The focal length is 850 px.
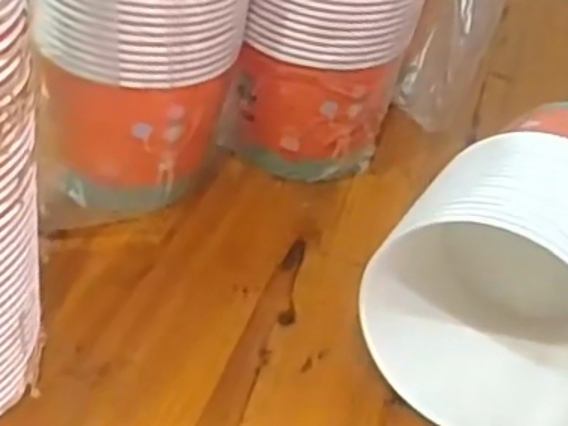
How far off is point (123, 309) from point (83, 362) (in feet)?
0.191

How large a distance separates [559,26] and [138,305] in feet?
2.511

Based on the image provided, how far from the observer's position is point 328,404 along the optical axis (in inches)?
23.45

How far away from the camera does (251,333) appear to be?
2.090 ft

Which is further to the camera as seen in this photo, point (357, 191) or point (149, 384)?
point (357, 191)

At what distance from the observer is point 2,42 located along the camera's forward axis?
40.8 centimetres

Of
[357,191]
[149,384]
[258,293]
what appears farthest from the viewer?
[357,191]

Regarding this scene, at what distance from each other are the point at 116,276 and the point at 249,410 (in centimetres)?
15.9

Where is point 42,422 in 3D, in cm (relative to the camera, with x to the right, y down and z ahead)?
(-15.4, 13.3, 55.0)

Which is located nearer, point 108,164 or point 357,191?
point 108,164

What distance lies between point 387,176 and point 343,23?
0.191 m

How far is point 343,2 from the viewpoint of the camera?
0.664 m

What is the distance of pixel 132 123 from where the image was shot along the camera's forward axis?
0.659 m

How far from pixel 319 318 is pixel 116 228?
18.6 cm

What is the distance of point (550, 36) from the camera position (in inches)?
43.15

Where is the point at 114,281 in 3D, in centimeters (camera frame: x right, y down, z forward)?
(-13.1, 5.2, 66.0)

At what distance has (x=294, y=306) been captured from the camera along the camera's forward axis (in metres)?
0.668

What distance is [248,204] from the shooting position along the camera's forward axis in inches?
29.73

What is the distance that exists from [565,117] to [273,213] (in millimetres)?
258

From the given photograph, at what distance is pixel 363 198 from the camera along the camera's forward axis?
78.8 centimetres

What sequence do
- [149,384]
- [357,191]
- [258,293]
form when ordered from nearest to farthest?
[149,384] < [258,293] < [357,191]

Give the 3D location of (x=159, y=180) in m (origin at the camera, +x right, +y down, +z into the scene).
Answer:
(-0.105, -0.028, 0.710)

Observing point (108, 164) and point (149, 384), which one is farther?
point (108, 164)
